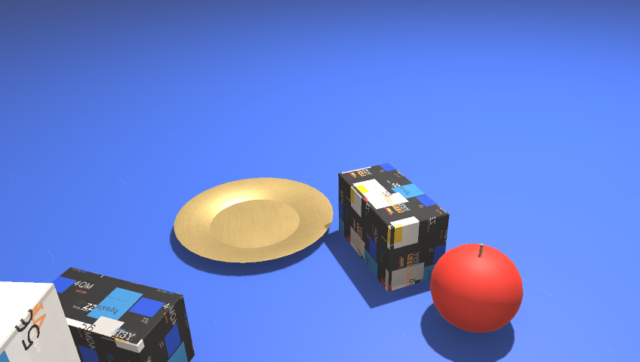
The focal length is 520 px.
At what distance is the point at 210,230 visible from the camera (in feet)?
2.016

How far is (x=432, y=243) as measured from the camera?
50.8 cm

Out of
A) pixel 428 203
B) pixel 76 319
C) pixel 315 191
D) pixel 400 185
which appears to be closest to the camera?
pixel 76 319

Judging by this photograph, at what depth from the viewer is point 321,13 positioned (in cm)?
181.8

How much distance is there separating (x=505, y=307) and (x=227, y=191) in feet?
1.265

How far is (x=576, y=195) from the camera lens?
0.671m

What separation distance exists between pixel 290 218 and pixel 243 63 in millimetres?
738

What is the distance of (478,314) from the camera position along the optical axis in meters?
0.427

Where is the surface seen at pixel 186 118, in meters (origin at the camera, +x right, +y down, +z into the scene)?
(-0.248, -0.117, 0.956)

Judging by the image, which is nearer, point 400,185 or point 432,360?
point 432,360

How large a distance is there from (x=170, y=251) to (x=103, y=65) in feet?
2.902

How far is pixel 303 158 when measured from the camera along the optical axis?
2.592 ft

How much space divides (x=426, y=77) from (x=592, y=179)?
50.5cm

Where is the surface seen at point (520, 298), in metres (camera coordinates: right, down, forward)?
(0.170, 0.100, 0.438)

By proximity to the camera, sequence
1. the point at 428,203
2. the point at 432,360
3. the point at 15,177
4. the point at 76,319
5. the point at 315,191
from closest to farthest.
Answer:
the point at 76,319, the point at 432,360, the point at 428,203, the point at 315,191, the point at 15,177

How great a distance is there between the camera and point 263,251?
56.3 cm

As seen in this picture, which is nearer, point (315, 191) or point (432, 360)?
point (432, 360)

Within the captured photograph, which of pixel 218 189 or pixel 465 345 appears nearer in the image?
pixel 465 345

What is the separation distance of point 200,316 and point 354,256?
176mm

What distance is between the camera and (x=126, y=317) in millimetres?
395

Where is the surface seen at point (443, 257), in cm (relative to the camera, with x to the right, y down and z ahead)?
(11.1, 6.9, 46.2)

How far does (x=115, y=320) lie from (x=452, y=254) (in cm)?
28.3

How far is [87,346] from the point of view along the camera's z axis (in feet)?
1.287
